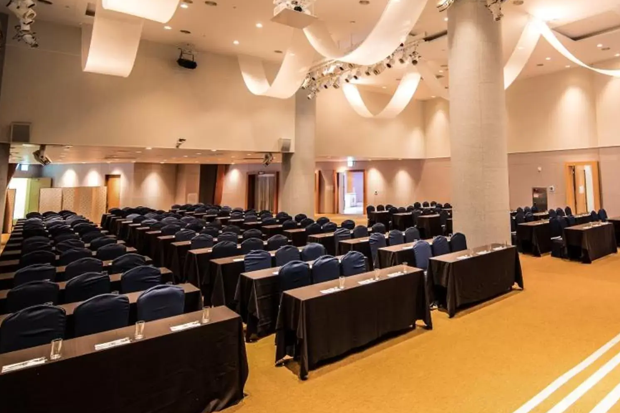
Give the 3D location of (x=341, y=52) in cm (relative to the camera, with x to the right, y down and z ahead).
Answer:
(93, -412, 1105)

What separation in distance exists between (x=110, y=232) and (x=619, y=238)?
13313 mm

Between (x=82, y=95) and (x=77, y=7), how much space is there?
229 centimetres

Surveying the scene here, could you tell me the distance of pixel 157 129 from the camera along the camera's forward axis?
1307 centimetres

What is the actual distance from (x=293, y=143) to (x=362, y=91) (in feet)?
14.1

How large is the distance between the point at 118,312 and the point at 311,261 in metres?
2.75

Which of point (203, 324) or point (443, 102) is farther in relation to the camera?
point (443, 102)

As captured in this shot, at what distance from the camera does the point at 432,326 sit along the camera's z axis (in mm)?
5113

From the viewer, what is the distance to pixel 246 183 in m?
22.8

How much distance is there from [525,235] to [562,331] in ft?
17.2

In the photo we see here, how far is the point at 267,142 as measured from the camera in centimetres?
1483

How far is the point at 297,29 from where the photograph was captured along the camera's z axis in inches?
356

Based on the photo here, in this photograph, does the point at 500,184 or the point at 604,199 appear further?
the point at 604,199

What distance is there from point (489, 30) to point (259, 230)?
6412 millimetres

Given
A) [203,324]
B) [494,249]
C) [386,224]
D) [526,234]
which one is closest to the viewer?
[203,324]

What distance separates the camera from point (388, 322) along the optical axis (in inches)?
189

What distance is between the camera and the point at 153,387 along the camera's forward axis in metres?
3.60

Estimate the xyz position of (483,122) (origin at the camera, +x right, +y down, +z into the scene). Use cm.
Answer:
(313, -149, 710)

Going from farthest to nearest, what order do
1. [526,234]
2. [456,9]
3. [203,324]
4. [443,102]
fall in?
[443,102]
[526,234]
[456,9]
[203,324]

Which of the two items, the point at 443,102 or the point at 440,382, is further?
the point at 443,102

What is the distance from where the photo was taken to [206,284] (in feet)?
24.0

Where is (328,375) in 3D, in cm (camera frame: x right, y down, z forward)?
(26, 144, 422)

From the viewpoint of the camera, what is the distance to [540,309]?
535cm
